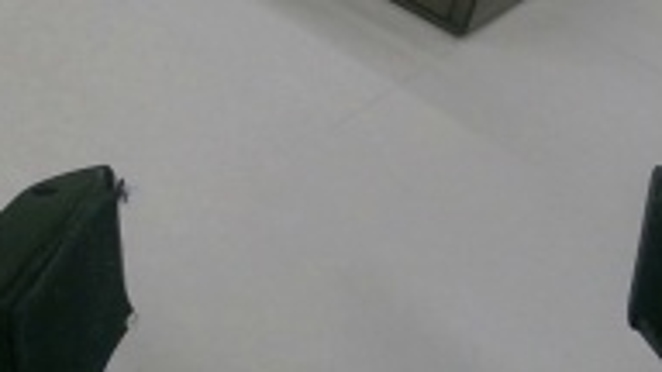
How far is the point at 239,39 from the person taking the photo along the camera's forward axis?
0.839 ft

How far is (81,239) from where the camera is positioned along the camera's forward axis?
3.35 inches

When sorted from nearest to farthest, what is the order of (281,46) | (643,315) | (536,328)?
1. (643,315)
2. (536,328)
3. (281,46)

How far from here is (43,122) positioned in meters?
0.206

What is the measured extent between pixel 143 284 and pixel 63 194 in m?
0.087

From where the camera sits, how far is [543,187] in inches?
8.99

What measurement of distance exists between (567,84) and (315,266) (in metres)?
0.138

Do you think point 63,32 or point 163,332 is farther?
point 63,32

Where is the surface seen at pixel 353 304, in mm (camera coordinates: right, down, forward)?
(5, 29, 181)

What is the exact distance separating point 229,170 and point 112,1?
90mm

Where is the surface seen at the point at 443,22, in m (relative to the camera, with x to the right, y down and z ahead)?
(0.042, -0.062, 0.284)

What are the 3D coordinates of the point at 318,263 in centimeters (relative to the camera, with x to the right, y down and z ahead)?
(-0.3, 2.0, 18.9)

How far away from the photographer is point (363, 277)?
18.8 centimetres

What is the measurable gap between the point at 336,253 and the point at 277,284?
1.9 centimetres

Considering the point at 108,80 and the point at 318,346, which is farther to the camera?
the point at 108,80

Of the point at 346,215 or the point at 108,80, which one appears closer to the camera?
the point at 346,215

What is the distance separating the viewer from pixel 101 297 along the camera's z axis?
0.303ft

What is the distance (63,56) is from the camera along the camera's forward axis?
22.9cm

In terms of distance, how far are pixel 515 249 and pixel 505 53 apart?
4.02 inches

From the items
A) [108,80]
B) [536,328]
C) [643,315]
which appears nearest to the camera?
[643,315]

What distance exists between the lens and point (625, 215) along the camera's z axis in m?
0.227

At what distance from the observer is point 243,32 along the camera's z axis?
10.17 inches

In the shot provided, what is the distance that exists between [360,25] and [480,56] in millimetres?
46
